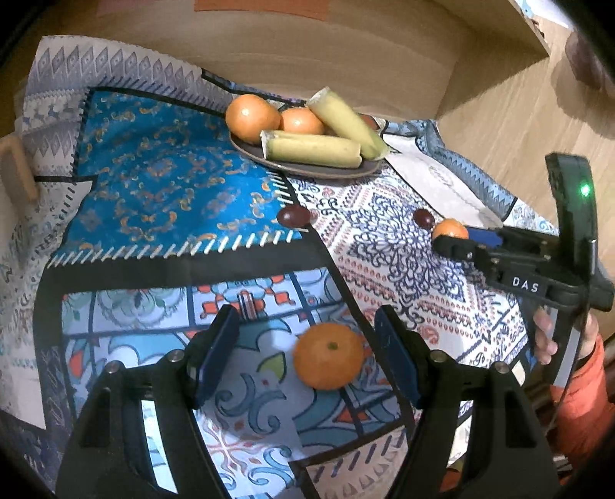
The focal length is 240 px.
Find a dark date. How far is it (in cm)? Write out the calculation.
Location: (293, 216)
Opposite edges: (280, 209), (310, 224)
Size in pixels = √((310 − 280)² + (224 − 209)²) = 34 px
Real size ≈ 2.6 cm
Depth = focal length × real size / size in pixels = 240 × 2.6 / 34 = 18.4 cm
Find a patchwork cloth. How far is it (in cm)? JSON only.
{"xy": [162, 184], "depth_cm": 19.5}
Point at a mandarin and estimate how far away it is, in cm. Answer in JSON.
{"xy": [328, 355], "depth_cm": 9.3}
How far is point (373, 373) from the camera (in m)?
0.113
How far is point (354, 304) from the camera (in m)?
0.146
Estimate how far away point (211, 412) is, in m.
0.083
